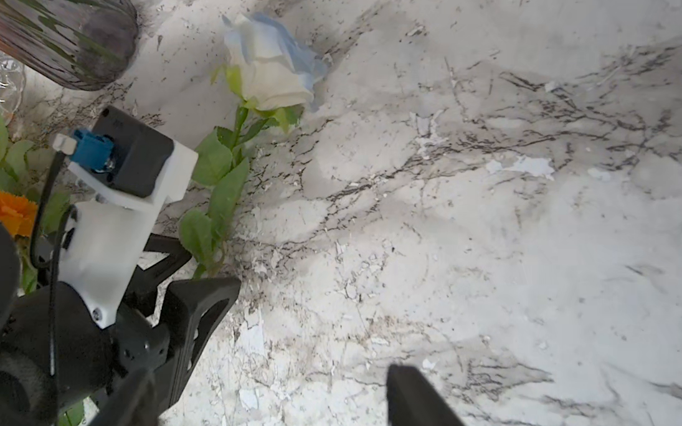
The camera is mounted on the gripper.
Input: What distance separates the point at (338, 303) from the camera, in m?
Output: about 0.285 metres
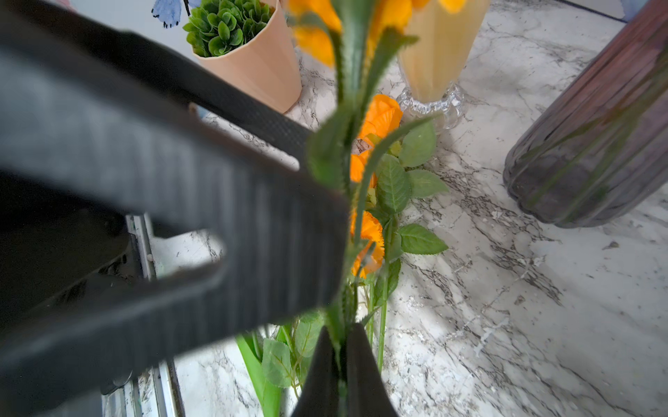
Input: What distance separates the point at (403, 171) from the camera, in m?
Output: about 0.255 metres
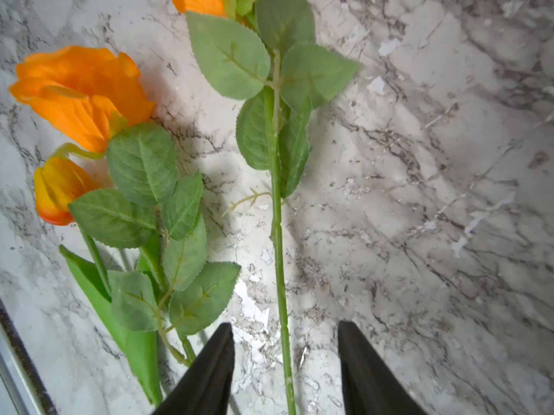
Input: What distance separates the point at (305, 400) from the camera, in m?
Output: about 0.143 metres
